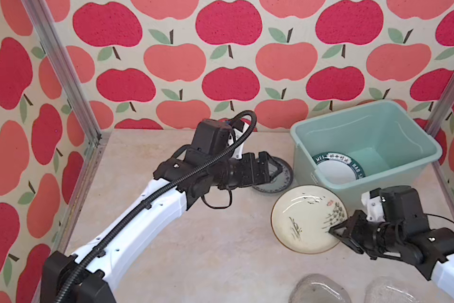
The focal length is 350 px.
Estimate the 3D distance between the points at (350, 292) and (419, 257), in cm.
34.4
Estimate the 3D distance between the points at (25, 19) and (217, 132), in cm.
67.2
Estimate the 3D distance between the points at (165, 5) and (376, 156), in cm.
80.8
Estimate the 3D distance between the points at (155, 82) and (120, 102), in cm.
15.0
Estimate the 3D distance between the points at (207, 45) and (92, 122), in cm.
50.2
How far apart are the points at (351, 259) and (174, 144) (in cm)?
68.4
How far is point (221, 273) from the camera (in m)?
0.917
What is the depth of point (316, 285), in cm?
89.0
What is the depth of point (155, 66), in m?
1.073
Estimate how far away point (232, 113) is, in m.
1.206
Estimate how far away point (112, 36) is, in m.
0.998
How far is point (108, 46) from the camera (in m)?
1.019
